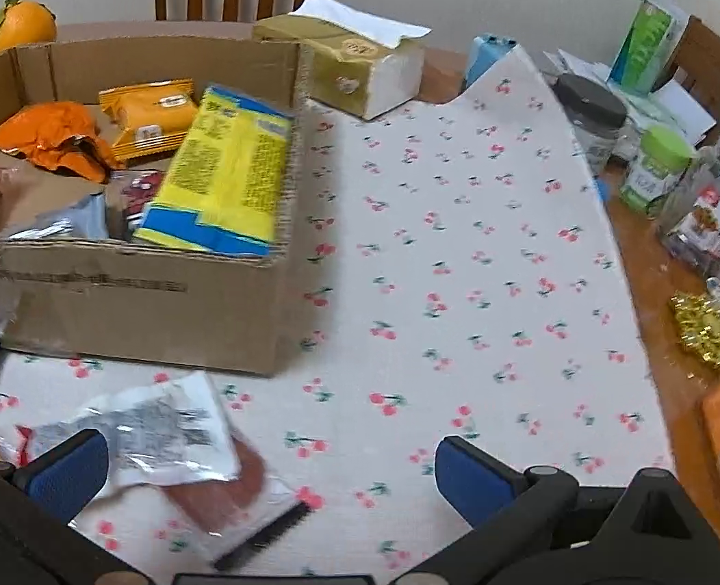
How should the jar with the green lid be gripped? Around its sides, keeping it upright
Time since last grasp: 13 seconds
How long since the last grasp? 13 seconds
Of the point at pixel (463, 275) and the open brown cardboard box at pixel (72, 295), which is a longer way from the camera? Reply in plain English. The point at pixel (463, 275) is further.
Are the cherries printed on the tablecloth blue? No, they're pinkish red
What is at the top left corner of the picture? A round orange fruit
